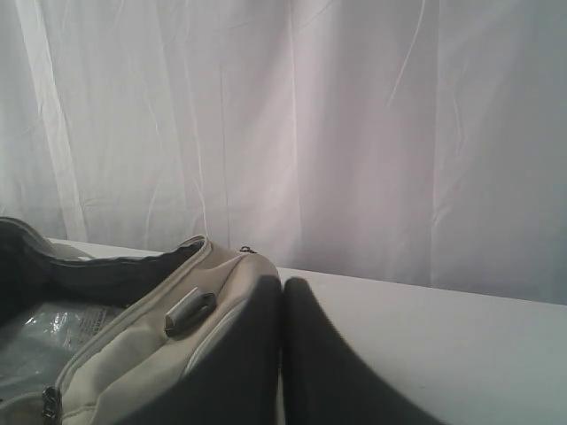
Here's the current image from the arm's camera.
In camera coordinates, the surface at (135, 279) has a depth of 46.1 cm.
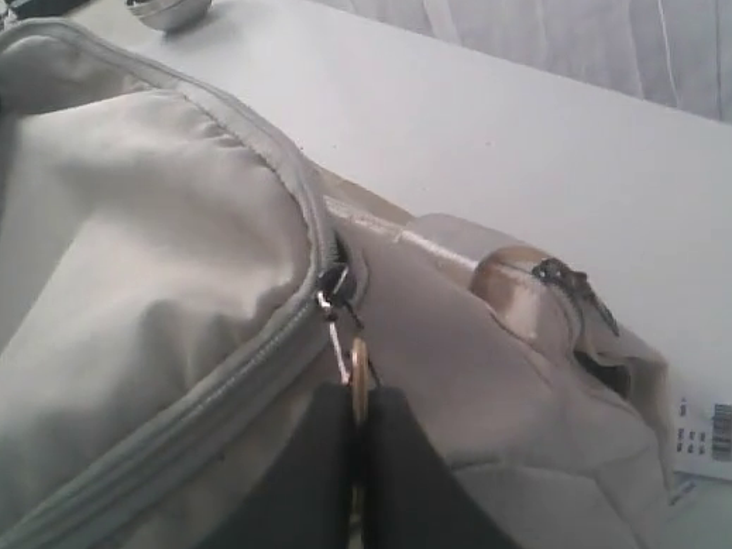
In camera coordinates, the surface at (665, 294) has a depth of 39.5 cm.
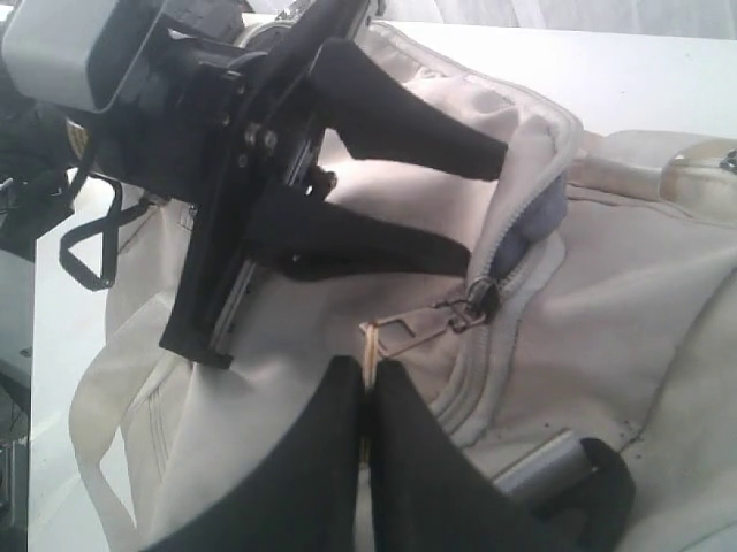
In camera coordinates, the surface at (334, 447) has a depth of 8.2 cm.
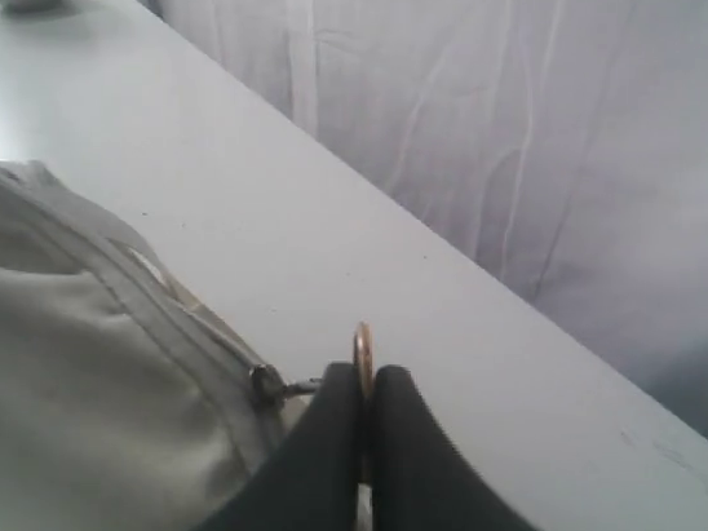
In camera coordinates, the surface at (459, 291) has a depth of 50.7 cm.
